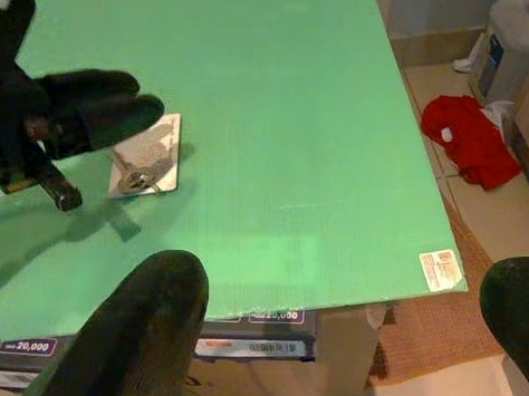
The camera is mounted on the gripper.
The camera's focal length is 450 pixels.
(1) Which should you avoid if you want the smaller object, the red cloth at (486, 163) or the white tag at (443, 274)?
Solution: The red cloth
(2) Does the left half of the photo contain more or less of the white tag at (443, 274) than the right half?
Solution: Less
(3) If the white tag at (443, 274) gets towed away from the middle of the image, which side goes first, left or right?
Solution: Right
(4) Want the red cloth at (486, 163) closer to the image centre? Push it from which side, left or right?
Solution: Right
